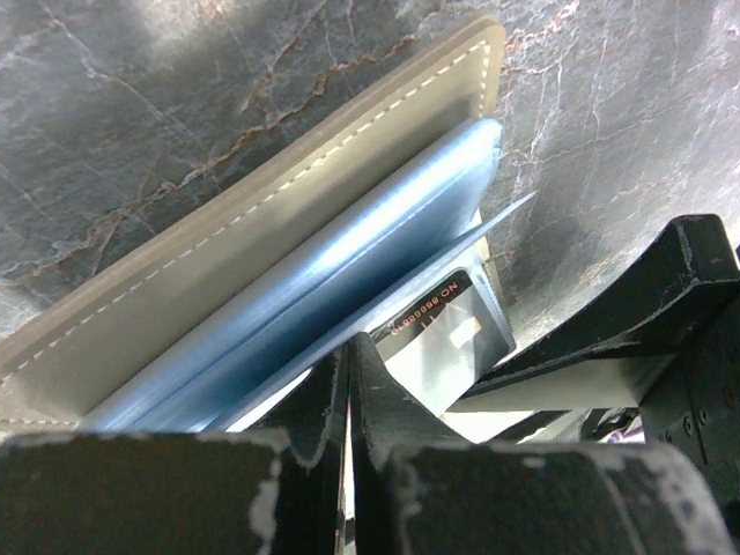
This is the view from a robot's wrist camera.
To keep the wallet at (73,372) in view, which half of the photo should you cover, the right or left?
Right

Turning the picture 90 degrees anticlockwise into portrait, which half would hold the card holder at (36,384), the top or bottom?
Bottom

